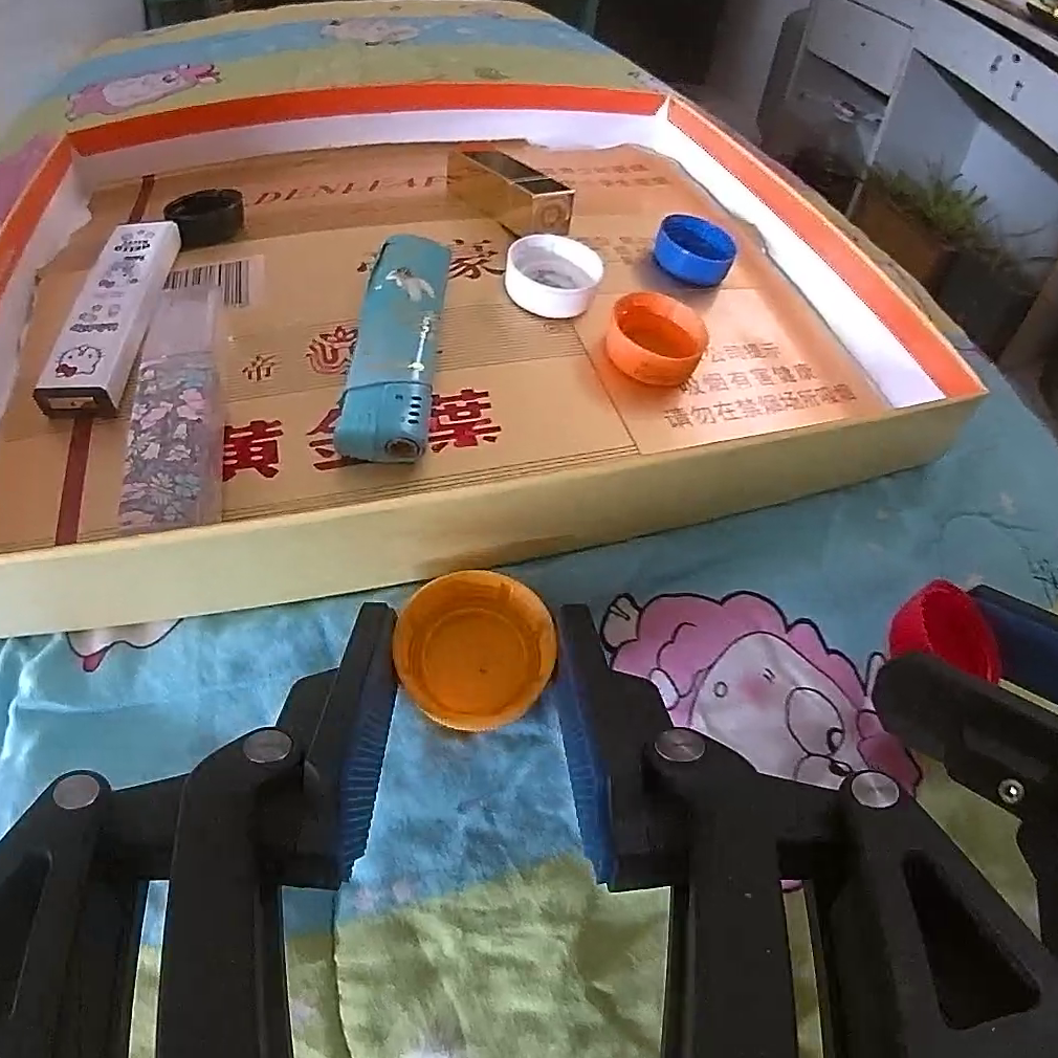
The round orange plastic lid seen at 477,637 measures 3.0cm across.
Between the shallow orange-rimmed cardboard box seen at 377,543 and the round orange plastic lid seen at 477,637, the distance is 2.6cm.
